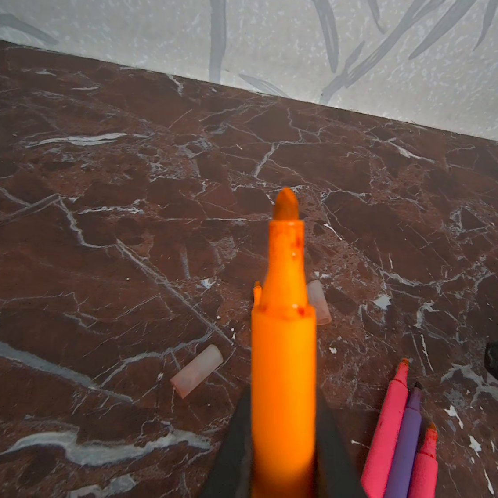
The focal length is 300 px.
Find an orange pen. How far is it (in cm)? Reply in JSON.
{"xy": [283, 348], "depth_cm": 6.3}
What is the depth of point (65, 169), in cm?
31.0
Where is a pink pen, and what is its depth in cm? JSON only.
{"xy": [380, 454], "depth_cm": 20.3}
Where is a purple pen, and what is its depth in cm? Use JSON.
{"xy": [409, 430], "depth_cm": 21.7}
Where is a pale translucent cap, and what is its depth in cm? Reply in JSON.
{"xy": [207, 361], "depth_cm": 21.8}
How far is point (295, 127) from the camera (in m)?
0.467
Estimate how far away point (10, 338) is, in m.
0.207
